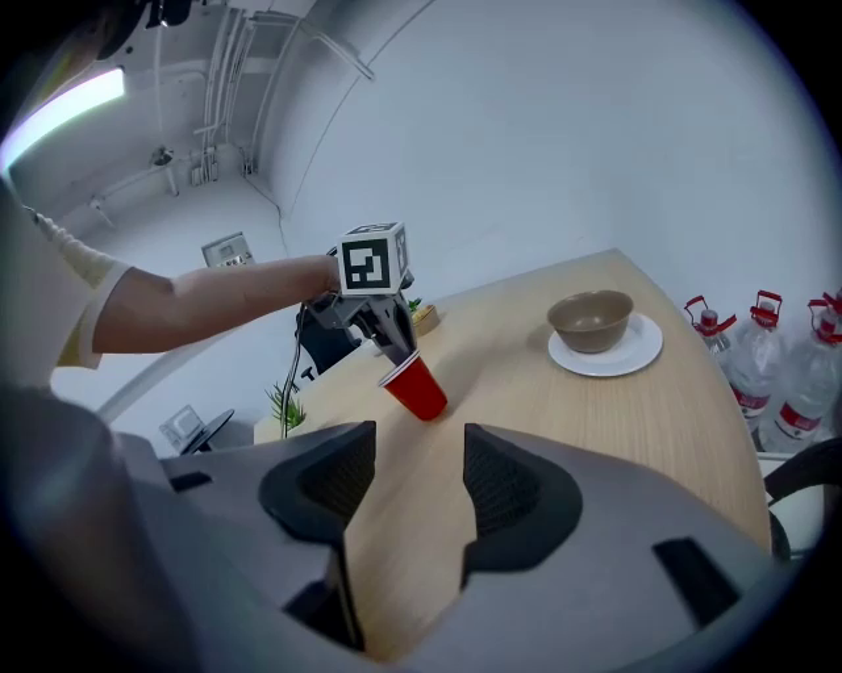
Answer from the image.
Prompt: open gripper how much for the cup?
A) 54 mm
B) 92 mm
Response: A

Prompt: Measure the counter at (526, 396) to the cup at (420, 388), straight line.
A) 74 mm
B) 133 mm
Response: B

